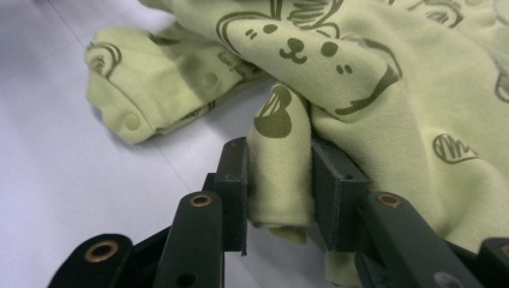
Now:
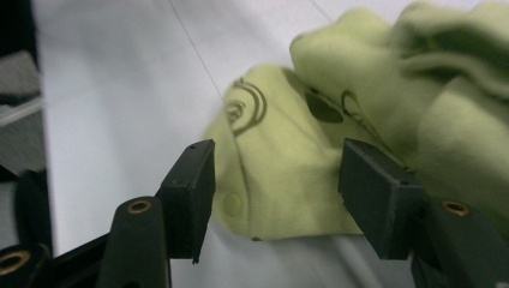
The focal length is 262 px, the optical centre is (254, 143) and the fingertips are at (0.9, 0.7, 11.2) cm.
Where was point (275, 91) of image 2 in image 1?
[122, 40]
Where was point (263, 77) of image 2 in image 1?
[108, 35]
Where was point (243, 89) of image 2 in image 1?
[96, 48]
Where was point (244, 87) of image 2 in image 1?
[96, 46]
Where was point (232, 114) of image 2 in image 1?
[97, 66]
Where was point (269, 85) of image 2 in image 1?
[115, 38]
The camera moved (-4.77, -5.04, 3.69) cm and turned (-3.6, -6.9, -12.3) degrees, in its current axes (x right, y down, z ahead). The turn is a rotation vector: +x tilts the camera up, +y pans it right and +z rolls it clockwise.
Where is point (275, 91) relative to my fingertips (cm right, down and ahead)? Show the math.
Match in image 1: (122, 40)
Lens distortion: small
Without the rotation = (122, 40) rotated by (3.6, 6.9, 12.3) degrees = (182, 4)
Parallax in x = 182 - 275 = -93 px
Pixels from centre = 182 - 254 = -72 px
Depth = (focal length * move right - pixels from centre * move ahead) / parallax = (262 * (-4.77) - (-72) * 3.69) / (-93) = (-1249.74 - (-265.68)) / (-93) = -984.06 / (-93) = 10.6 cm
Right of the camera = (x - centre x) * depth / focal length = (275 - 254) * 10.6 / 262 = 0.8 cm
Down from the camera = (y - centre y) * depth / focal length = (91 - 143) * 10.6 / 262 = -2.1 cm
Offset = (right, down, depth) - fingertips = (0.8, -2.1, 10.6) - (0.9, 0.7, 11.2) = (-0.1, -2.8, -0.6) cm
Between the fingers? no
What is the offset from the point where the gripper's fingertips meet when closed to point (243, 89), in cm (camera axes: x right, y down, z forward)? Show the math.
Match in image 1: (96, 48)
Lens distortion: small
Without the rotation = (96, 48) rotated by (3.6, 6.9, 12.3) degrees = (157, 8)
Parallax in x = 157 - 243 = -86 px
Pixels from centre = 157 - 254 = -97 px
Depth = (focal length * move right - pixels from centre * move ahead) / parallax = (262 * (-4.77) - (-97) * 3.69) / (-86) = (-1249.74 - (-357.93)) / (-86) = -891.81 / (-86) = 10.4 cm
Right of the camera = (x - centre x) * depth / focal length = (243 - 254) * 10.4 / 262 = -0.4 cm
Down from the camera = (y - centre y) * depth / focal length = (89 - 143) * 10.4 / 262 = -2.1 cm
Offset = (right, down, depth) - fingertips = (-0.4, -2.1, 10.4) - (0.9, 0.7, 11.2) = (-1.3, -2.8, -0.8) cm
Between the fingers? no
